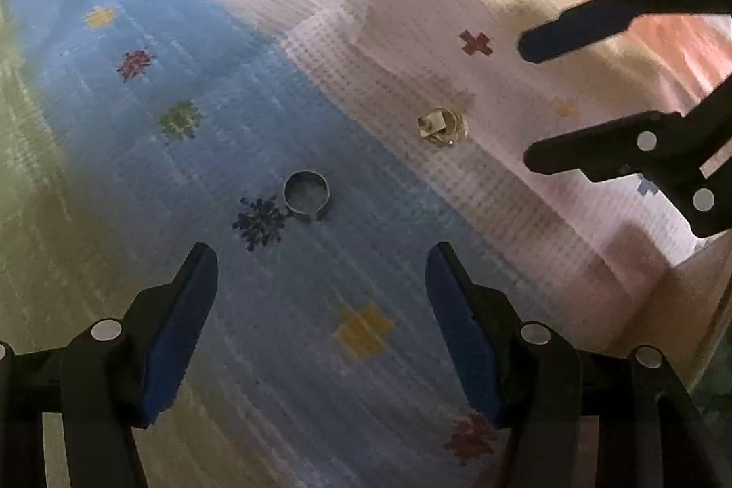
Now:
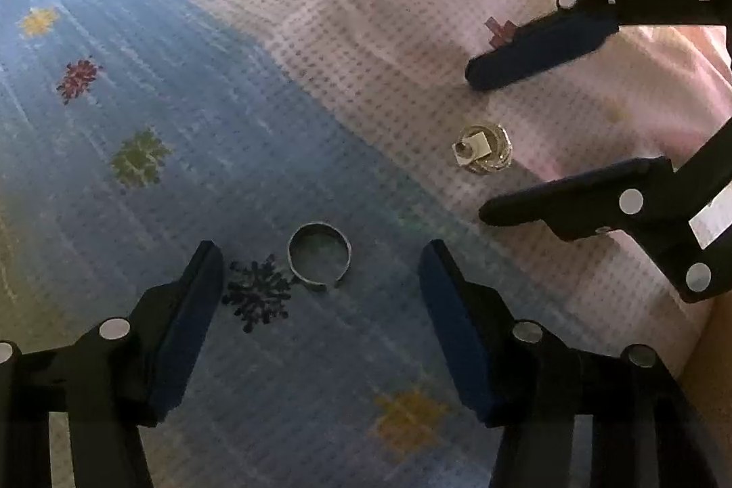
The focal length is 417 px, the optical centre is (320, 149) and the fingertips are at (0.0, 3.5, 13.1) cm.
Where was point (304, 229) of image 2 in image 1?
[297, 174]
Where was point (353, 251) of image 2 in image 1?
[331, 193]
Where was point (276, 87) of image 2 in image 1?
[287, 75]
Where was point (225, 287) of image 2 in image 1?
[236, 216]
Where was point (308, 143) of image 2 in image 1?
[307, 117]
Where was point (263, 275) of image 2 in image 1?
[265, 209]
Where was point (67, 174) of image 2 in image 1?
[122, 130]
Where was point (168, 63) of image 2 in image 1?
[207, 55]
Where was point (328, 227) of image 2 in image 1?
[315, 174]
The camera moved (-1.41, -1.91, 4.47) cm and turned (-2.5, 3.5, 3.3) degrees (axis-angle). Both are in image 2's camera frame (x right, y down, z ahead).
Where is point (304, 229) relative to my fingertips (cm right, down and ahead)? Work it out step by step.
In image 1: (297, 174)
Lens distortion: small
With the camera's turn undone = (297, 174) rotated by (2.5, -3.5, -3.3) degrees = (272, 158)
Shift in y = 158 − 229 = -71 px
Pixels from centre = 158 − 149 = 9 px
Depth = (focal length × move down − pixels from centre × move ahead) ÷ shift = (417 × (-1.91) − 9 × 4.47) ÷ (-71) = (-796.47 − 40.23) ÷ (-71) = -836.7 ÷ (-71) = 11.8 cm
Right of the camera = (x − centre x) × depth ÷ focal length = (304 − 320) × 11.8 ÷ 417 = -0.5 cm
Down from the camera = (y − centre y) × depth ÷ focal length = (229 − 149) × 11.8 ÷ 417 = 2.3 cm
Offset = (right, down, depth) − fingertips = (-0.5, 2.3, 11.8) − (0.0, 3.5, 13.1) = (-0.5, -1.2, -1.3) cm
Between the fingers? maybe
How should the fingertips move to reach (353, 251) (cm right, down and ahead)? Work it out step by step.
In image 1: (331, 193)
Lens distortion: small
With the camera's turn undone = (331, 193) rotated by (2.5, -3.5, -3.3) degrees = (308, 175)
Shift in y = 175 − 251 = -76 px
Pixels from centre = 175 − 149 = 26 px
Depth = (focal length × move down − pixels from centre × move ahead) ÷ shift = (417 × (-1.91) − 26 × 4.47) ÷ (-76) = (-796.47 − 116.22) ÷ (-76) = -912.69 ÷ (-76) = 12.0 cm
Right of the camera = (x − centre x) × depth ÷ focal length = (353 − 320) × 12.0 ÷ 417 = 0.9 cm
Down from the camera = (y − centre y) × depth ÷ focal length = (251 − 149) × 12.0 ÷ 417 = 2.9 cm
Offset = (right, down, depth) − fingertips = (0.9, 2.9, 12.0) − (0.0, 3.5, 13.1) = (0.9, -0.6, -1.1) cm
Between the fingers? yes
